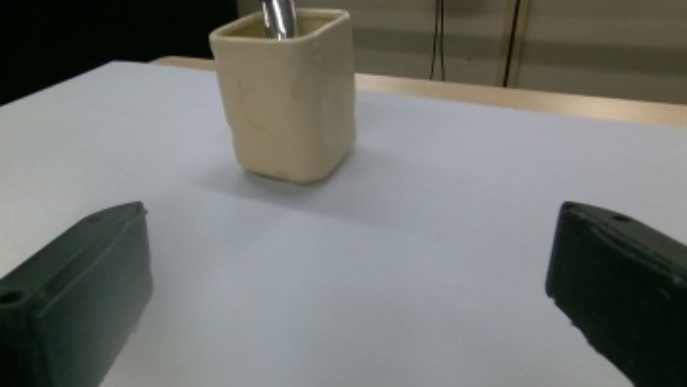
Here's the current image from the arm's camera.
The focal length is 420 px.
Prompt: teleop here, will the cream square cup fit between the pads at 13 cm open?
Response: yep

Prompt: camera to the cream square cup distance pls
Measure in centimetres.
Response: Roughly 26.2 cm from the viewpoint.

